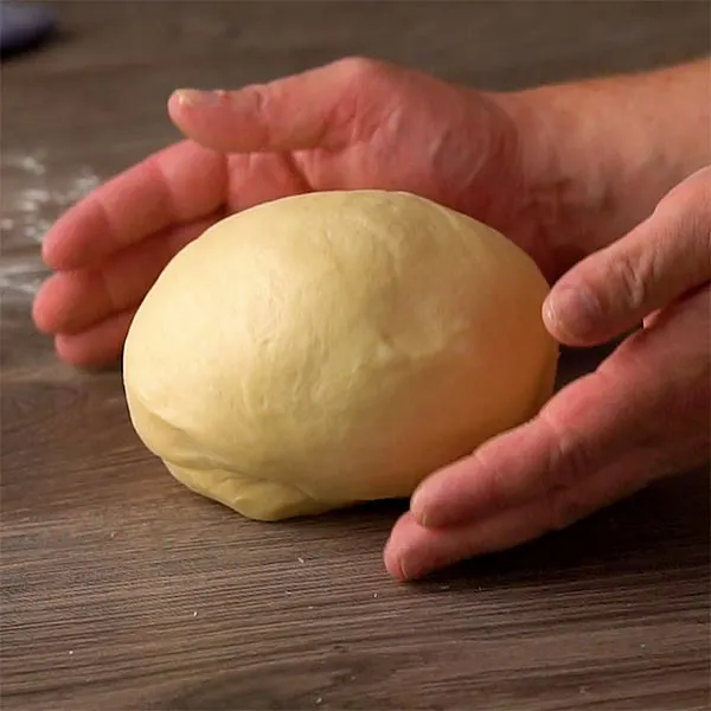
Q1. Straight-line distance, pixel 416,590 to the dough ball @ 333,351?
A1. about 96mm

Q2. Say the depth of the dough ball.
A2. about 648mm

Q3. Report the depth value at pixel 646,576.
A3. about 661mm

